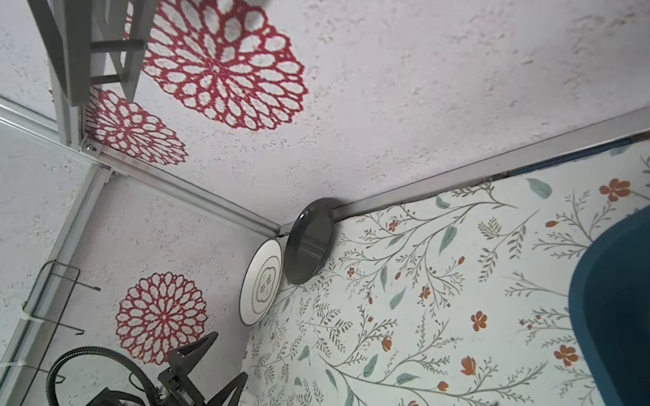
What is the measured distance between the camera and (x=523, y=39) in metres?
0.289

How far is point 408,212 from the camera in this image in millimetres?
452

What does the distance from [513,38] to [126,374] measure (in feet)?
2.465

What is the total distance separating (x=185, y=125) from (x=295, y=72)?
230 millimetres

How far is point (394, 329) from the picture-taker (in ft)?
1.298

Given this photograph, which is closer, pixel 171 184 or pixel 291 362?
pixel 291 362

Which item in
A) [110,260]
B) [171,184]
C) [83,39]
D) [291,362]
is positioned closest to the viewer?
[83,39]

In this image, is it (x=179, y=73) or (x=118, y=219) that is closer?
(x=179, y=73)

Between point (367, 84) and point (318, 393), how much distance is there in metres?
0.377

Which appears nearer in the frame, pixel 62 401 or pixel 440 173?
pixel 440 173

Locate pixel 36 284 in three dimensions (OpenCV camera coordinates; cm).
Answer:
(-48.2, 12.8, 55.3)

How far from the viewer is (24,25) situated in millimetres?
405

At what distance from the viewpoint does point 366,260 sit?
48.5cm

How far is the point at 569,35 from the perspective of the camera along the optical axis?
0.279 meters

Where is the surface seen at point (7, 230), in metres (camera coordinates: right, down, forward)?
(-0.532, 0.045, 0.561)

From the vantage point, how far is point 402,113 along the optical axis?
0.394 meters

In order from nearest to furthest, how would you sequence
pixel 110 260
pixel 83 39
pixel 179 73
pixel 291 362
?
pixel 83 39, pixel 179 73, pixel 291 362, pixel 110 260

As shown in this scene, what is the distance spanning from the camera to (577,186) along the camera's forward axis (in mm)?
300

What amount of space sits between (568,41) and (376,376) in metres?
0.350

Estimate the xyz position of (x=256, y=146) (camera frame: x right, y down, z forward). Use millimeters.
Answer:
(-104, -78, 526)

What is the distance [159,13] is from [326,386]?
17.69 inches

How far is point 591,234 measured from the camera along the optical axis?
0.276 metres

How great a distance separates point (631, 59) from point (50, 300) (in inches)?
31.06
